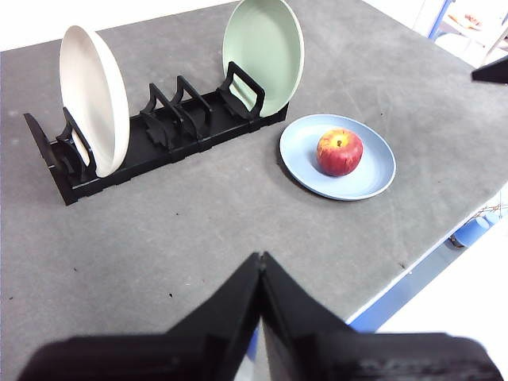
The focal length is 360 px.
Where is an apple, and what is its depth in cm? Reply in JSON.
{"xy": [340, 152], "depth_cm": 57.0}
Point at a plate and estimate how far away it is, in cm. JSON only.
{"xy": [373, 170], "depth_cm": 62.0}
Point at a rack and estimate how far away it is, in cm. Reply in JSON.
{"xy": [159, 135], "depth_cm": 59.1}
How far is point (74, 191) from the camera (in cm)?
50.7
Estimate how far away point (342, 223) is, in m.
0.549
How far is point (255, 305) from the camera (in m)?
0.107
